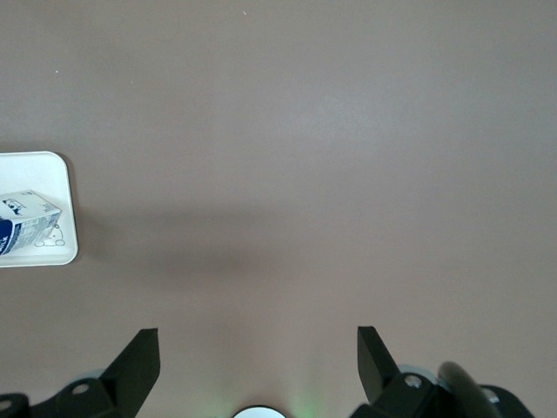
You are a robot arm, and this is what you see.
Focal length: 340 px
Is the separation between the carton near column 26, row 221 and the camera under 100 centimetres?

yes

Is the separation between the spot at pixel column 355, row 84 and the camera under 34 centimetres?

no

Is the separation between the spot at pixel column 113, row 24 and the camera under 130 centimetres?

yes

Is the separation between the spot at pixel column 323, row 222 and the camera under 200 centimetres?

yes

Is the separation between the spot at pixel column 245, row 325 and the camera under 30 centimetres?

no

Is the separation between the spot at pixel column 12, row 118 and the camera under 47 centimetres?

no

